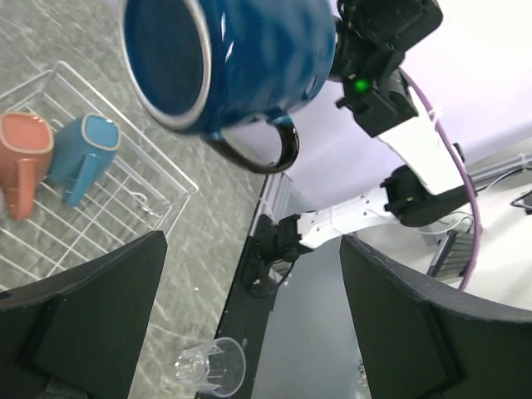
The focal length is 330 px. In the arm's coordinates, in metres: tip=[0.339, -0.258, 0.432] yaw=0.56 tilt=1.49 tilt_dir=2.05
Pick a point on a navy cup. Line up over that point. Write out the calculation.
Navy cup: pixel (217, 66)
Where the gripper would land: (18, 342)
Gap right in the picture ≈ -0.049 m (as if seen from straight overhead; perspective puts the point's pixel right of the landing spot)
Gap up in the picture ≈ 0.051 m
Picture right, in the arm's axes = (cos(yaw), sin(yaw)) = (cos(0.56), sin(0.56)) = (0.847, 0.531)
Picture up, in the arm's axes = (-sin(yaw), cos(yaw)) = (-0.531, 0.847)
Move = gap right × picture right + gap up × picture up = -0.049 × (0.847, 0.531) + 0.051 × (-0.531, 0.847) = (-0.069, 0.017) m
New position = tip + move = (0.339, -0.258) + (-0.069, 0.017) = (0.270, -0.241) m
Length of the move = √((-0.069)² + 0.017²) = 0.071 m
Lined up to begin with (within 0.02 m)? 0.071 ≥ 0.02, so no
